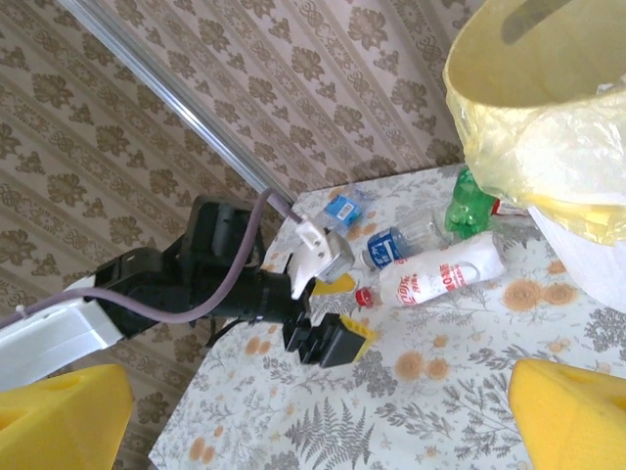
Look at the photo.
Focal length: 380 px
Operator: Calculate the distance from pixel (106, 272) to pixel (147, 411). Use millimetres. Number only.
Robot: 593
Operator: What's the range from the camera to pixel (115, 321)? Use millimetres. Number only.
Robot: 343
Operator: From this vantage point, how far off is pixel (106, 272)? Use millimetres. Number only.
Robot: 366
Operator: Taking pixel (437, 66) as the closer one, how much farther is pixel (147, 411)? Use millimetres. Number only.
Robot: 223
